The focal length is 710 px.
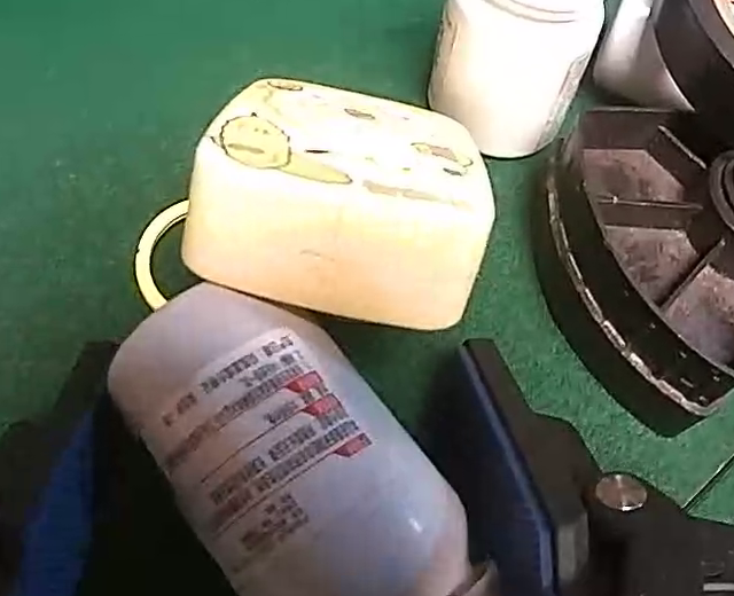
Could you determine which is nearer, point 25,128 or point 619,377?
point 619,377

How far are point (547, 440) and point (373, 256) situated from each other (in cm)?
3.6

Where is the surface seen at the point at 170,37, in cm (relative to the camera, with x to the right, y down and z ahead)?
(-5.1, -6.7, 16.9)

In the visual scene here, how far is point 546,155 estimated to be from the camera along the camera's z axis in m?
0.161

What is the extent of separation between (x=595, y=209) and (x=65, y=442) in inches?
3.82

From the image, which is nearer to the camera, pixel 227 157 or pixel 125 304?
pixel 227 157

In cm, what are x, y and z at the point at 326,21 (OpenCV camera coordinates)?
(-1.0, -7.2, 17.6)

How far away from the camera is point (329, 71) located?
0.550ft

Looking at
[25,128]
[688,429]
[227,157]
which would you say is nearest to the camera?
[227,157]

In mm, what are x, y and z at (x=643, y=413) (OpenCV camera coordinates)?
(54, 24, 131)

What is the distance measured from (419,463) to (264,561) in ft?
0.082

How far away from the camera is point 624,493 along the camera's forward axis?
8.3 centimetres

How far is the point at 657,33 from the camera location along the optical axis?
0.130 m

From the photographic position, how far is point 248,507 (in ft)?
0.296

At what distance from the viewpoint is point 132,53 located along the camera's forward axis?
0.542 feet

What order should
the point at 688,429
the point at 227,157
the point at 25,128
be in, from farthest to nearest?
the point at 25,128, the point at 688,429, the point at 227,157

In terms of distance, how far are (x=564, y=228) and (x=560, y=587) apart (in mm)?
78

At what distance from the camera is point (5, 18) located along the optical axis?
0.168m

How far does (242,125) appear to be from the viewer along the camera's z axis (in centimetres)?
9.8

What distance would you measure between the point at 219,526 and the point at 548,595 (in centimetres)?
4.4

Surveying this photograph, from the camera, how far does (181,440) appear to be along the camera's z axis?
9.4cm

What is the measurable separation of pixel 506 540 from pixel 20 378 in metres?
0.093
